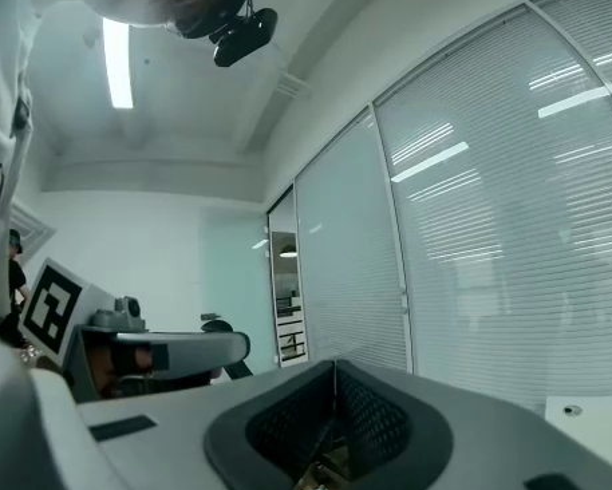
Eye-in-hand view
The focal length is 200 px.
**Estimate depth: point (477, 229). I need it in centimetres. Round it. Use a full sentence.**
The estimated depth of point (477, 229) from the camera is 61 centimetres.

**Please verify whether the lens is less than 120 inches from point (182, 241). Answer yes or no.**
Yes

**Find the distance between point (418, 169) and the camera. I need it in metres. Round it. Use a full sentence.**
The range from the camera to point (418, 169) is 0.86 metres.

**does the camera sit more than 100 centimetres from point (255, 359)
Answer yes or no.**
Yes

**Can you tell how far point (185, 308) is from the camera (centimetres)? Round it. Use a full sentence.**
Along the camera's viewing axis, point (185, 308) is 219 centimetres out.

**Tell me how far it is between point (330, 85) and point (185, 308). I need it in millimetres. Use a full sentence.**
A string stretched from point (330, 85) to point (185, 308) would measure 2758 millimetres.

